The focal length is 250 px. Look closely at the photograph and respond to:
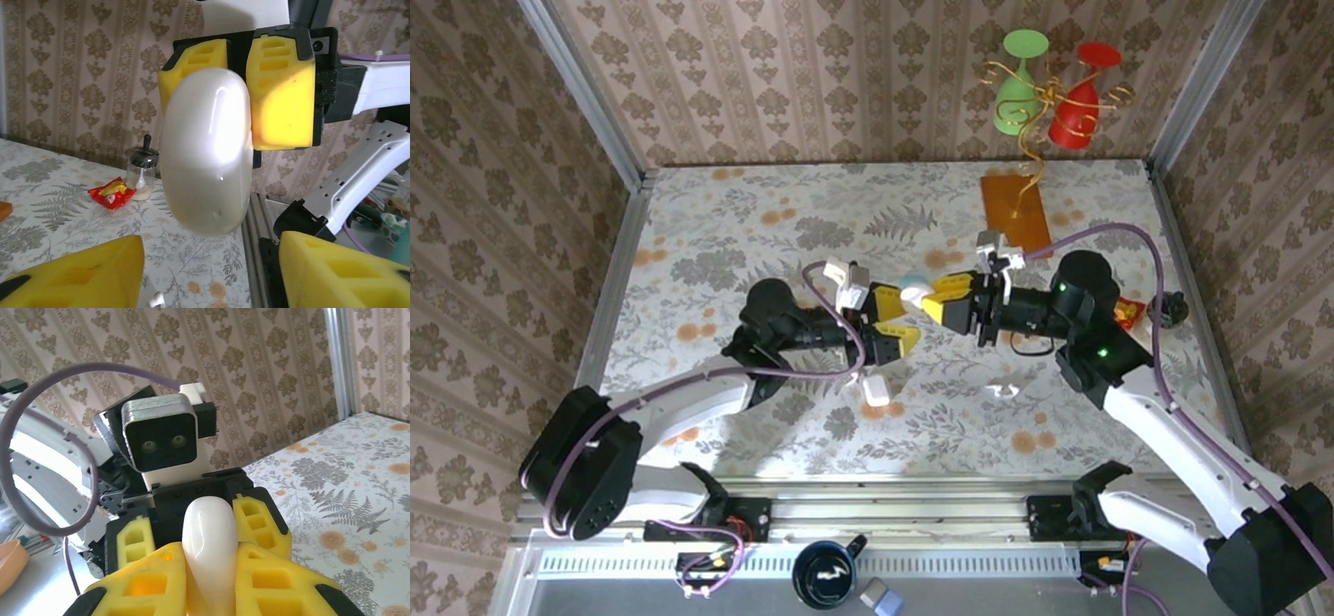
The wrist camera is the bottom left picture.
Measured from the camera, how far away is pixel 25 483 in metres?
0.374

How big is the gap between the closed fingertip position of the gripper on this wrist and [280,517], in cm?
7.3

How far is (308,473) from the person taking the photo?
2.032 feet

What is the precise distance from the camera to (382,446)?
0.604m

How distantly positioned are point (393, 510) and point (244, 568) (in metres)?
0.501

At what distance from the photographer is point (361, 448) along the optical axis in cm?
62.6

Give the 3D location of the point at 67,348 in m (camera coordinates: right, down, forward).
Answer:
(-0.347, -0.280, 0.614)

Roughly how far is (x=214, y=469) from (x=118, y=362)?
42.4 cm

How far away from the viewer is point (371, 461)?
576 millimetres

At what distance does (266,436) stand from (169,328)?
0.436 meters

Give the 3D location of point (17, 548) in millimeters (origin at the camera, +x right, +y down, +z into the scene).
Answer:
(-552, 255, 724)

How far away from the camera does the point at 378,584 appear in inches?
13.99

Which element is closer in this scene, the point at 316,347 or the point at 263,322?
the point at 263,322

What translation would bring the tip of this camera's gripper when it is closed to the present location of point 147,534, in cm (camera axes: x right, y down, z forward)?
(-3.5, 0.6, 5.0)

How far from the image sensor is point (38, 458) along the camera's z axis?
0.313m

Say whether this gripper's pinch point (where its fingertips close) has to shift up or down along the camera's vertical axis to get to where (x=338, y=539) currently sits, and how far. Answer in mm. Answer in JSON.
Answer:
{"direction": "down", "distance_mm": 102}

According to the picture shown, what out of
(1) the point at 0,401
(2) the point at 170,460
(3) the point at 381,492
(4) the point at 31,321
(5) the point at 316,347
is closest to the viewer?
(2) the point at 170,460

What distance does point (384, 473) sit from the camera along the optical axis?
0.529 meters

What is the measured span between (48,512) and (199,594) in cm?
39.7

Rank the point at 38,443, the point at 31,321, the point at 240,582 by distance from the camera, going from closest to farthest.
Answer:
the point at 240,582, the point at 38,443, the point at 31,321

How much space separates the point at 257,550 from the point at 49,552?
34.27 inches

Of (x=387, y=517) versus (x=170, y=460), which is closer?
(x=170, y=460)

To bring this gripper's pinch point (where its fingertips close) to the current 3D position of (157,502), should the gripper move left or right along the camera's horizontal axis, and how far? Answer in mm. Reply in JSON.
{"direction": "left", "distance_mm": 35}

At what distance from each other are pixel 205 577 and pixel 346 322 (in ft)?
2.840

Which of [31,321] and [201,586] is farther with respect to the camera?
[31,321]

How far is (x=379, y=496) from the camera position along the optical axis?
0.482 meters

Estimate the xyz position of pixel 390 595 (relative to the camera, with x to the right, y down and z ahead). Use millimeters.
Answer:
(250, 182, 339)
